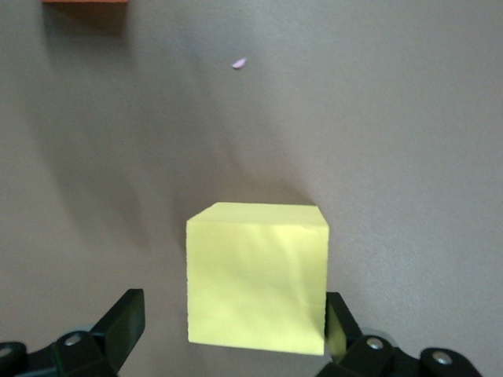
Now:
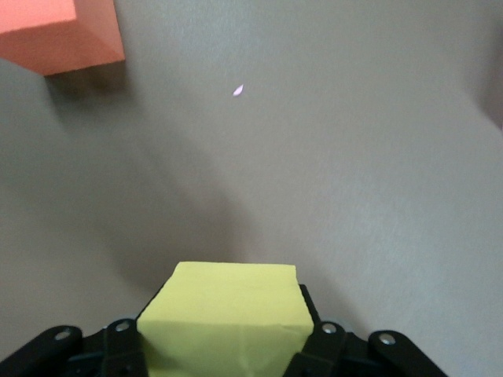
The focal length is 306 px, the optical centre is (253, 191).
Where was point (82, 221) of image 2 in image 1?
[49, 165]
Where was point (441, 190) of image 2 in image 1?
[448, 231]
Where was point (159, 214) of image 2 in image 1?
[126, 176]
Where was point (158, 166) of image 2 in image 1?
[136, 125]
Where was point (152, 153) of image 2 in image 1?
[133, 110]
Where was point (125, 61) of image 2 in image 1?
[126, 4]
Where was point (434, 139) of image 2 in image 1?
[455, 168]
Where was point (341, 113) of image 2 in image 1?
[350, 112]
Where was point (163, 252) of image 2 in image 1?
[121, 218]
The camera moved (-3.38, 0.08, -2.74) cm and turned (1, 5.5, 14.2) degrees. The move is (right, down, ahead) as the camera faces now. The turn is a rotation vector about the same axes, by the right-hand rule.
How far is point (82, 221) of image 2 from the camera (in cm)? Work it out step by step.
In image 1: (49, 165)
Lens distortion: small
With the camera's turn undone = (49, 165) rotated by (-1, -5.5, -14.2) degrees = (4, 227)
Parallax in x = 4 - 82 = -78 px
Pixels from centre = 4 - 253 = -249 px
Depth = (focal length * move right - pixels from centre * move ahead) / parallax = (306 * (-3.38) - (-249) * (-2.74)) / (-78) = (-1034.28 - 682.26) / (-78) = -1716.54 / (-78) = 22.0 cm
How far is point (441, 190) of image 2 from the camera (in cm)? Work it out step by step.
In image 1: (448, 231)
Lens distortion: small
With the camera's turn undone = (448, 231) rotated by (-1, -5.5, -14.2) degrees = (414, 191)
Parallax in x = 414 - 441 = -27 px
Pixels from centre = 414 - 253 = 161 px
Depth = (focal length * move right - pixels from centre * move ahead) / parallax = (306 * (-3.38) - 161 * (-2.74)) / (-27) = (-1034.28 - (-441.14)) / (-27) = -593.14 / (-27) = 22.0 cm
